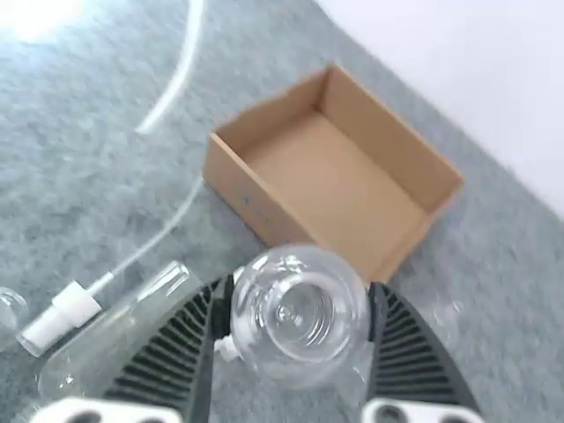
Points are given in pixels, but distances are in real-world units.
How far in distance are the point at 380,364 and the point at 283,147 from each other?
318 mm

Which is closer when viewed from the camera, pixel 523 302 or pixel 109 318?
pixel 109 318

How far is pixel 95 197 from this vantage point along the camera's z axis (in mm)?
308

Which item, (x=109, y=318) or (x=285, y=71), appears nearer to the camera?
(x=109, y=318)

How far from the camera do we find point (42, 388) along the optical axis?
23.3cm

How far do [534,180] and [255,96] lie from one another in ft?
1.110

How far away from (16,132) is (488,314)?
42.9 centimetres

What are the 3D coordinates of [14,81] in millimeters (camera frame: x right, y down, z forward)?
(-239, -114, 343)

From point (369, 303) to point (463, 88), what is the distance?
42.2cm

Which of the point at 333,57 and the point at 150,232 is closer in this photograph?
the point at 150,232

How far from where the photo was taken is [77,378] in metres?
0.237

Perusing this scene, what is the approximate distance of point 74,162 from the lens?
1.046 feet

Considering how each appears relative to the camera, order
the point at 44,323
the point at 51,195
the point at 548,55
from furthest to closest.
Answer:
the point at 548,55
the point at 51,195
the point at 44,323

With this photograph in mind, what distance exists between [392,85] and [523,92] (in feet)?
0.467

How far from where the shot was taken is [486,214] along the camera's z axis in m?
0.421

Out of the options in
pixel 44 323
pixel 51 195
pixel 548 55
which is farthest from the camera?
pixel 548 55

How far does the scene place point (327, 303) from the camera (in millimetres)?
123

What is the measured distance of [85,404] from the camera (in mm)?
73

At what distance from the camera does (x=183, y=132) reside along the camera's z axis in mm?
366

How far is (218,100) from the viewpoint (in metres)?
0.401

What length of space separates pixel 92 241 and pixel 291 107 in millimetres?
215

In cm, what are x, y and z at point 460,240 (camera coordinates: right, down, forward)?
(16.7, 2.7, 39.3)

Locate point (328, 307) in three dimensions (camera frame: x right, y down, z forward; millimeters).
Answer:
(12, 29, 123)
